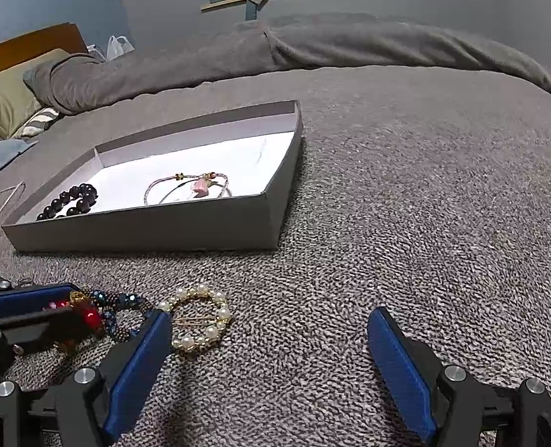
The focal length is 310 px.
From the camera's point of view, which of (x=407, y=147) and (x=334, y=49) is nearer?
(x=407, y=147)

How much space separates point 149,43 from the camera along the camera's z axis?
2096mm

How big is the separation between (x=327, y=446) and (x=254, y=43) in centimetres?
83.6

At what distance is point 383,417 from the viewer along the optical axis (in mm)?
95

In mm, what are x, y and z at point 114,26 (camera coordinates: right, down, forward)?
(-1238, -1557, 1767)

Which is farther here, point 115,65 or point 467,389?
point 115,65

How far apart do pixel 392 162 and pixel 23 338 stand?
27.4 cm

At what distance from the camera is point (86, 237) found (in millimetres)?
195

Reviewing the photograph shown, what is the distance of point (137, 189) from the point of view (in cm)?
28.9

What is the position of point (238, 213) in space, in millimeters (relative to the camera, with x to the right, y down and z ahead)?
(-19, -5, 161)

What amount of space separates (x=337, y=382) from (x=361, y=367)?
0.038 feet

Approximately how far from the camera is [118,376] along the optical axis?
7.1cm

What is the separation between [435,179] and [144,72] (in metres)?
0.932

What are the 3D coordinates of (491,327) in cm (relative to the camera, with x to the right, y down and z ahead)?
(9.8, 4.6, 10.7)

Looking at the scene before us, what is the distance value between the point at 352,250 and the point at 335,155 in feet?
0.422

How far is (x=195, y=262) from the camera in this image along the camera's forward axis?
0.177 m

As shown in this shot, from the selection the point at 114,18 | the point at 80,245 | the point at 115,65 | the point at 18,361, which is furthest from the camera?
the point at 114,18

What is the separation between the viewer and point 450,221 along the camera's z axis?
0.163 metres

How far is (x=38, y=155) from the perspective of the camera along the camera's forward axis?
617mm

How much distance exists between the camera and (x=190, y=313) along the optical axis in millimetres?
147

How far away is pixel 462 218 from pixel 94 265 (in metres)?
0.252

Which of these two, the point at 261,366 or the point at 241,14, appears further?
the point at 241,14

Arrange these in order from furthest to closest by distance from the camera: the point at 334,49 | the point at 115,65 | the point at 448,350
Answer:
the point at 115,65 > the point at 334,49 > the point at 448,350
